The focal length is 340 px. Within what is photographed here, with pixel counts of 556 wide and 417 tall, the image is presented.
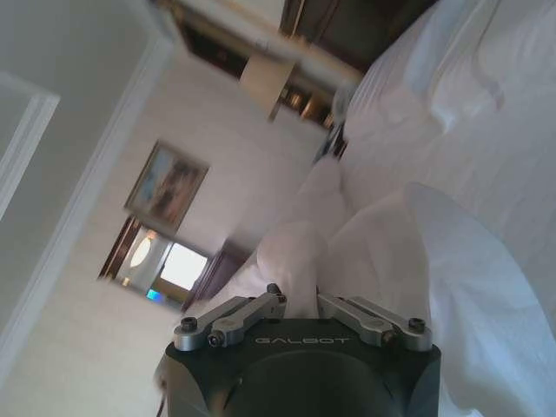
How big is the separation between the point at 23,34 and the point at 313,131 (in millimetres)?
2513

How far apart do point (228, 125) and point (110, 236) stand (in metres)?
1.697

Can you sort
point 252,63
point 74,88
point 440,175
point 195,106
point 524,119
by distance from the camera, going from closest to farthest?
point 524,119, point 440,175, point 252,63, point 74,88, point 195,106

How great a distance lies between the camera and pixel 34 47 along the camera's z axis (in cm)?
205.9

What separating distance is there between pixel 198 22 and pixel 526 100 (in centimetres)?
238.1

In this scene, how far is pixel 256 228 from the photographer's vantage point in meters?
3.663

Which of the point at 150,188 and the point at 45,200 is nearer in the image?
the point at 45,200

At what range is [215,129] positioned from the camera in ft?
11.643

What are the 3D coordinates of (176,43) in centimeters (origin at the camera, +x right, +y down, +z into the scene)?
(-95.4, -164.4, 330.9)

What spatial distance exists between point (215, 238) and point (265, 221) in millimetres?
559

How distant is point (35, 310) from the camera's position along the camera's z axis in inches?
139.35

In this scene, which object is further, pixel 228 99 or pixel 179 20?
pixel 228 99

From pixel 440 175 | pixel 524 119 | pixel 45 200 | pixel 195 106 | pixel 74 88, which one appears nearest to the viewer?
pixel 524 119

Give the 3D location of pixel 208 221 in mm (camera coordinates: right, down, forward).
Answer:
(-694, 115, 3618)

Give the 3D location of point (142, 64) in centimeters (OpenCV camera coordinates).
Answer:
(-132.5, -147.7, 341.1)

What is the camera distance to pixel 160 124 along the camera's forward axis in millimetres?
3500

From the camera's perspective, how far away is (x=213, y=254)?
3.644 meters

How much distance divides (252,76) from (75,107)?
61.27 inches

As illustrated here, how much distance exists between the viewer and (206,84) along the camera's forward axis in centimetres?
350.5

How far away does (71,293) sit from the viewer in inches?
140.29

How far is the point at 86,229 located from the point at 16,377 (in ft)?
5.746

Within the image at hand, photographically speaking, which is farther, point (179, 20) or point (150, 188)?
point (150, 188)

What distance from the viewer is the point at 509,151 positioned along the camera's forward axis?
0.588 metres
